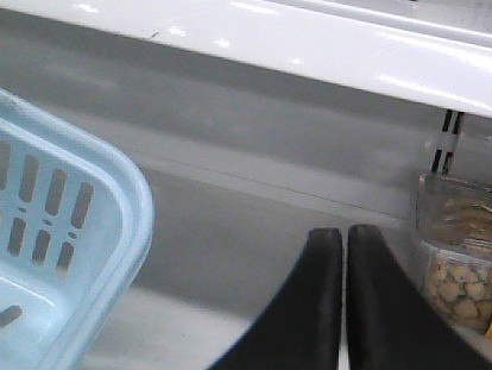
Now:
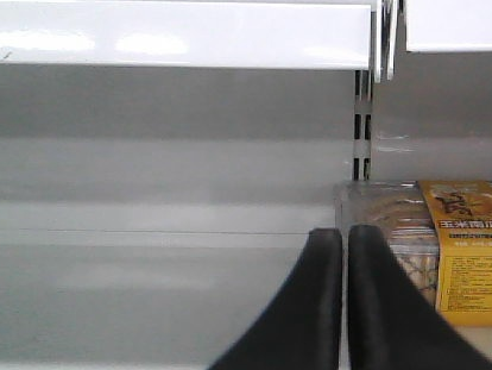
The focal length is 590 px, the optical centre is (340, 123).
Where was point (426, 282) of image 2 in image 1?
[487, 295]
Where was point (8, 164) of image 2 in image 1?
[112, 85]
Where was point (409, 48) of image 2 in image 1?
out of view
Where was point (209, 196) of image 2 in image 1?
[289, 155]
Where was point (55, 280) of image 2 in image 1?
hidden
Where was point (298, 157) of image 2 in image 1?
[382, 137]
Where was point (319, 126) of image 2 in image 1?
[409, 111]
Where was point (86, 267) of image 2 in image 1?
[166, 196]
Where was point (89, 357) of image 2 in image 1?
[160, 287]
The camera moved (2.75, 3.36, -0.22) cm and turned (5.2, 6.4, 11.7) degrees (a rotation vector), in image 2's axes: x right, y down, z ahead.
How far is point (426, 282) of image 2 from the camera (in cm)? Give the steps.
Match in image 1: (487, 295)
Lens distortion: small
Without the rotation = (487, 295) rotated by (-5.2, -6.4, -11.7) degrees = (459, 322)
Shift in y = 322 - 282 = 40 px
Pixels from centre = 322 - 123 = 199 px
Depth = (focal length * move down - pixels from centre * move ahead) / shift = (590 * 3.36 - 199 * (-0.22)) / 40 = (1982.4 - (-43.78)) / 40 = 2026.18 / 40 = 50.7 cm
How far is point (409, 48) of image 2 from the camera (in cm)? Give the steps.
Match in image 1: out of view, so can't triangulate
Depth by eye: about 24.0 cm
